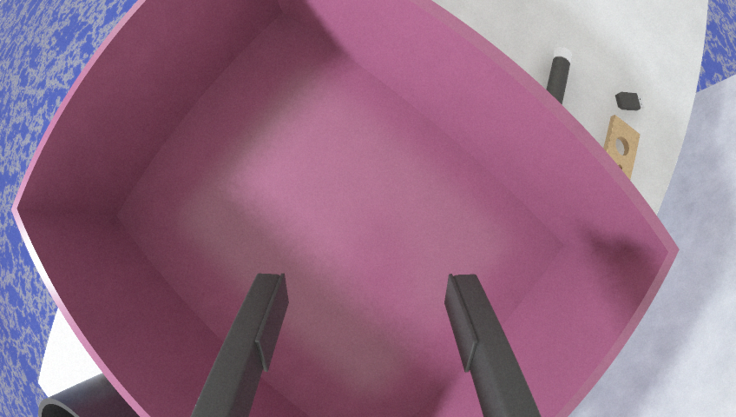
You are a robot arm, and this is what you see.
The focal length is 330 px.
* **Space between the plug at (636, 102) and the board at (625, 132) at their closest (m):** 0.016m
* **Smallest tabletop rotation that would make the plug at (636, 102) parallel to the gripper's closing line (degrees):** 6°
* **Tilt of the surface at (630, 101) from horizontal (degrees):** 0°
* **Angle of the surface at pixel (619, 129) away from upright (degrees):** 90°
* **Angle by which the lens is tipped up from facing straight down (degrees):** 4°
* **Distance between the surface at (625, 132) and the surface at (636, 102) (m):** 0.047m
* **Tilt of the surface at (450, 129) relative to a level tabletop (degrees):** 90°
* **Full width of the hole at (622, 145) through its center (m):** 0.020m
